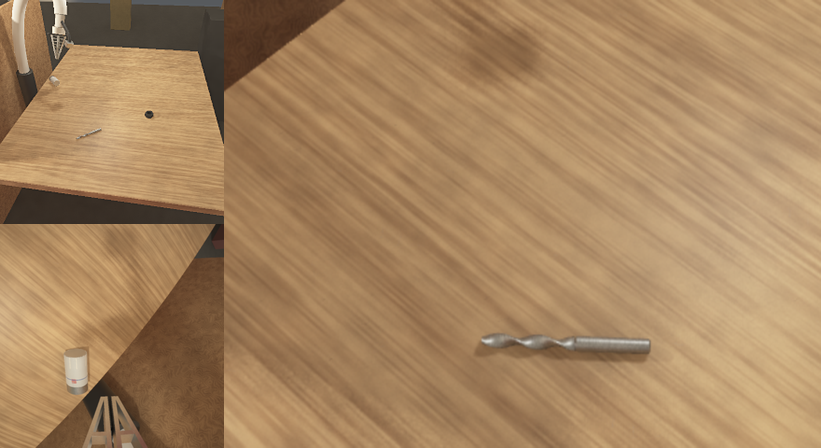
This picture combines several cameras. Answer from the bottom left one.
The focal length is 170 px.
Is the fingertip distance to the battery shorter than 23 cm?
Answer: Yes
